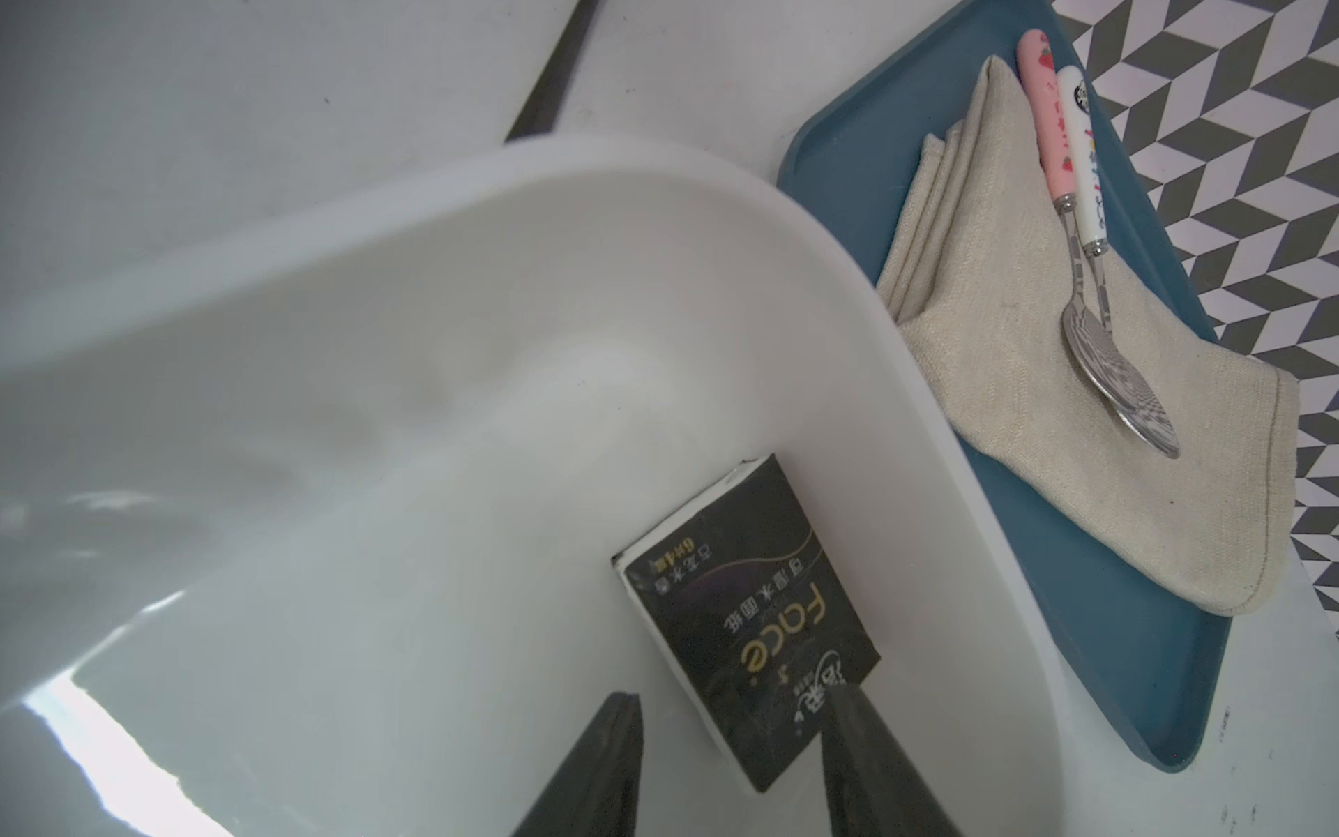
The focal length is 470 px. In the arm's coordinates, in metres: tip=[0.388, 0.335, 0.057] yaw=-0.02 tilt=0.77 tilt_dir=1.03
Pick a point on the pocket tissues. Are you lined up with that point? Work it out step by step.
Pocket tissues: pixel (747, 615)
Where the gripper would land if lowered straight down: (679, 685)
Error right in the picture ≈ 0.017 m
Error up in the picture ≈ 0.014 m
Picture right, in the arm's axes = (cos(yaw), sin(yaw)) = (cos(-0.02), sin(-0.02)) = (1.000, -0.020)
Picture up, in the arm's axes = (-sin(yaw), cos(yaw)) = (0.020, 1.000)
Move = error right × picture right + error up × picture up = 0.017 × (1.000, -0.020) + 0.014 × (0.020, 1.000) = (0.017, 0.014) m
Target = tip + move = (0.388, 0.335) + (0.017, 0.014) = (0.405, 0.349) m
Length of the move = √(0.017² + 0.014²) = 0.022 m
Lined up (within 0.02 m)? 0.022 ≥ 0.02, so no
